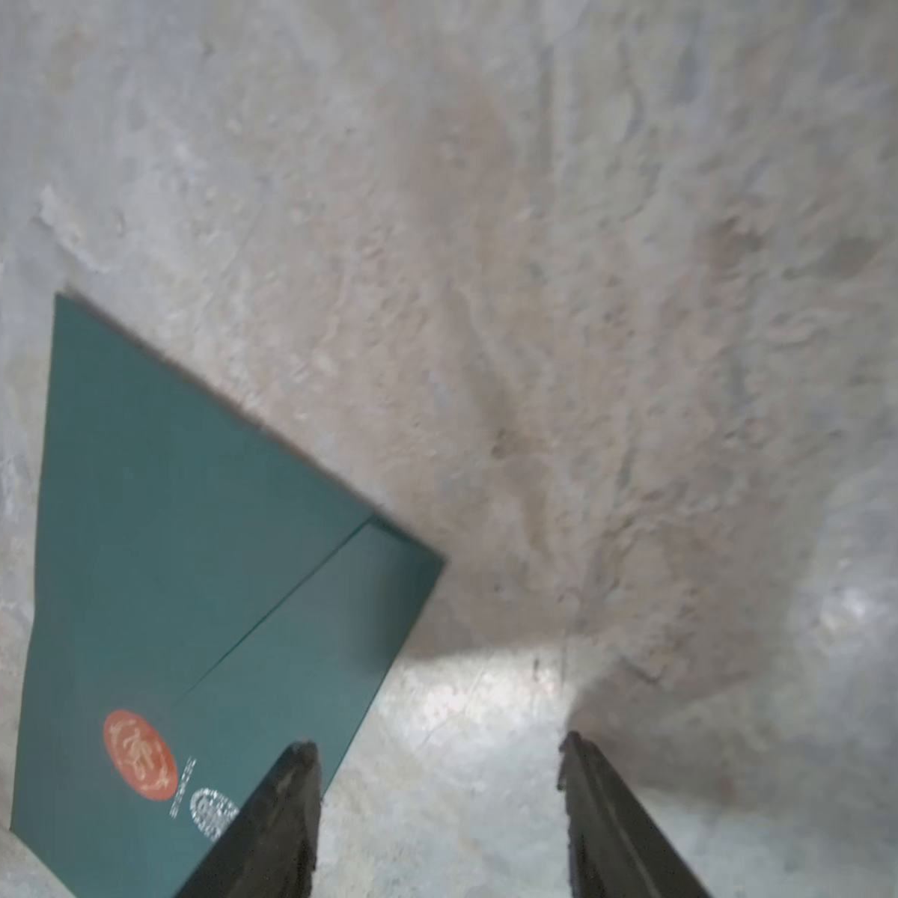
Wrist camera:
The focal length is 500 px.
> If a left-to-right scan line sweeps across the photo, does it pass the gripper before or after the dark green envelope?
after
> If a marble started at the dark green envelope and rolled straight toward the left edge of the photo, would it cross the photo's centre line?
no
